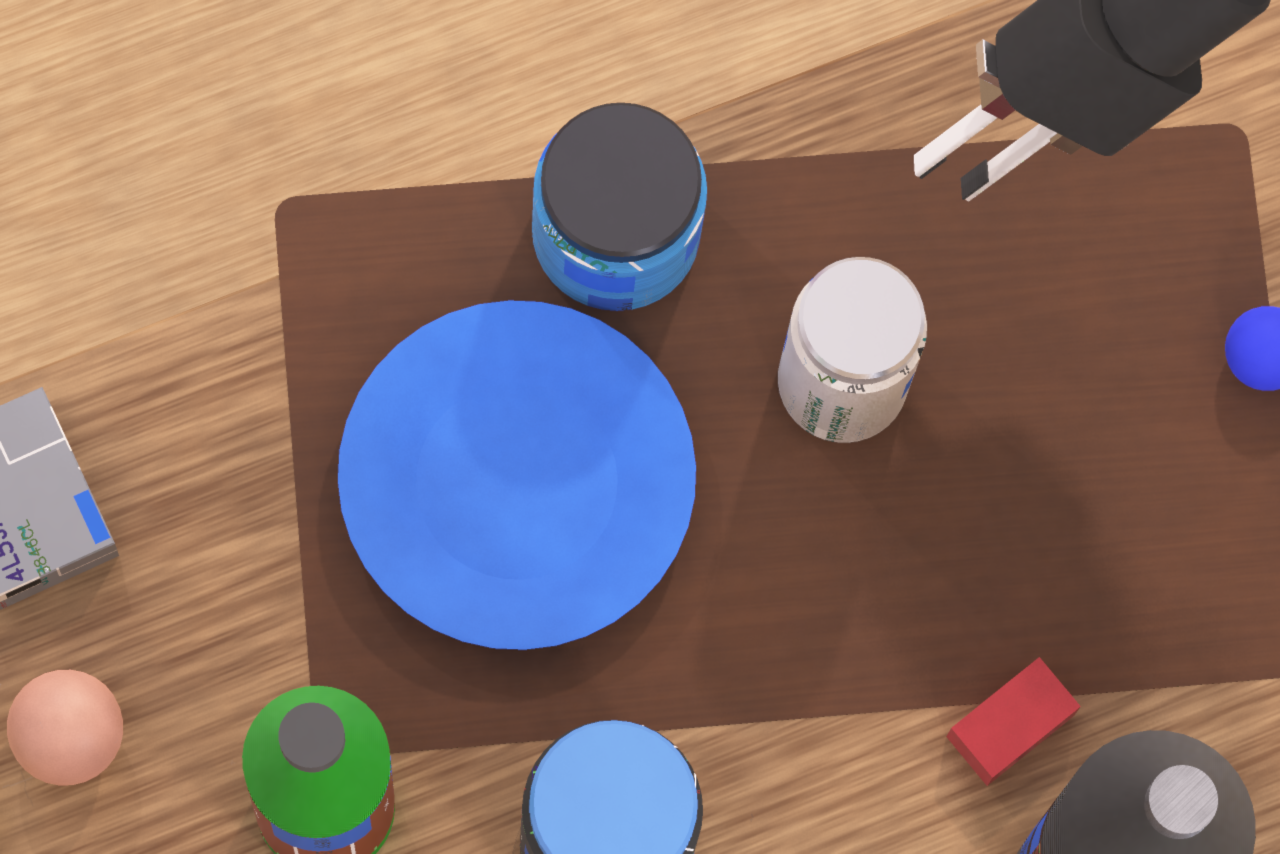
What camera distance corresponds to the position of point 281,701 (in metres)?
2.23

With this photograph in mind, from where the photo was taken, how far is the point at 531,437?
7.927 feet

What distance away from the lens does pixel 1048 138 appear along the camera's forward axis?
7.608 ft

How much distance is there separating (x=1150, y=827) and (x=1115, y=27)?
1.283 feet

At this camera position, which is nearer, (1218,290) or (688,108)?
(1218,290)

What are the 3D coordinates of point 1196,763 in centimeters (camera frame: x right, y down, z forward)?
(24.7, 14.9, 212.4)

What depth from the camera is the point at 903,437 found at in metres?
2.43

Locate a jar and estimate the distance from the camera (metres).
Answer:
(618, 206), 2.348 metres

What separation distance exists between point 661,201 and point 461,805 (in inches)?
12.42

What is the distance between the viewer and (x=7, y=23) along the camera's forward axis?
3333 millimetres

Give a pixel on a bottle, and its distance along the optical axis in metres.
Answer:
(1149,802), 2.072 metres

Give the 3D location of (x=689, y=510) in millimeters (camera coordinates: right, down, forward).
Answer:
(25, 42, 2393)

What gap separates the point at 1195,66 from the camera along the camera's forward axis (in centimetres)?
227.7

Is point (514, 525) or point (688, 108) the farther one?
point (688, 108)

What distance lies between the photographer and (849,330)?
2.31m

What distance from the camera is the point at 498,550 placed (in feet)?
7.88

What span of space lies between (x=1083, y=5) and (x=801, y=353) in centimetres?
22.2

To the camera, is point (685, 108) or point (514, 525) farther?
point (685, 108)

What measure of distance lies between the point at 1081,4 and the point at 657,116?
0.23 meters
